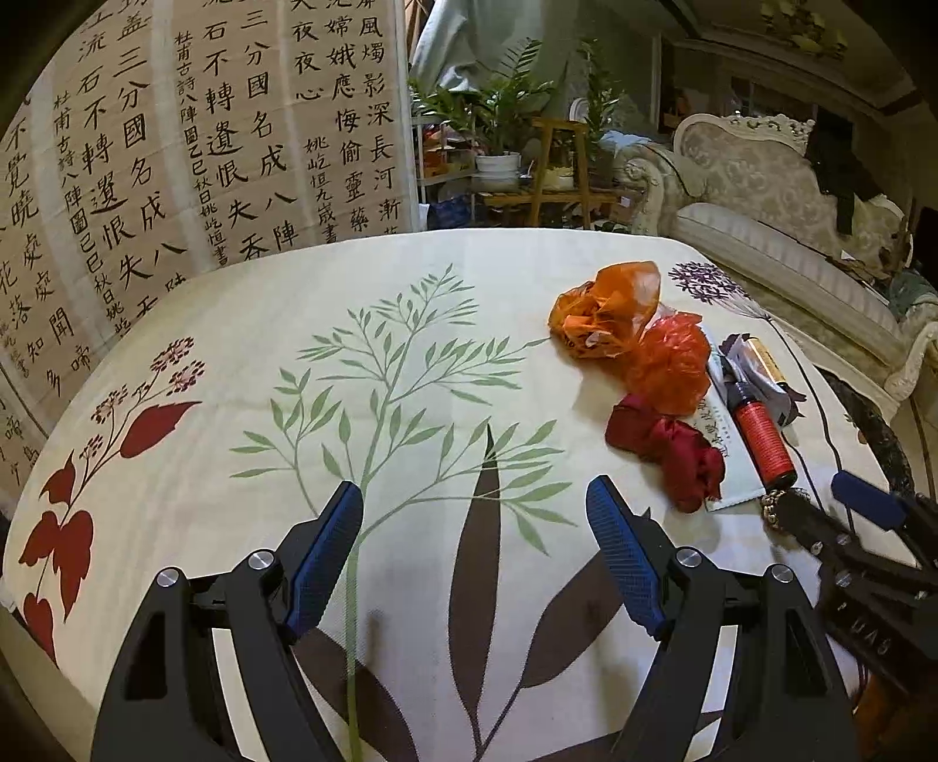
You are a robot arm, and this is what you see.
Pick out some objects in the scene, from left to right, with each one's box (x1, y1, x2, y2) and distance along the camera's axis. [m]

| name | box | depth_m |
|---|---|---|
| green potted plant | [411, 39, 555, 183] | 0.946 |
| wooden stool | [528, 117, 593, 230] | 0.912 |
| orange plastic bag | [548, 261, 661, 358] | 0.183 |
| dark red scrunchie | [606, 394, 725, 513] | 0.130 |
| orange plastic bag | [620, 312, 711, 417] | 0.166 |
| red bottle | [727, 381, 798, 491] | 0.134 |

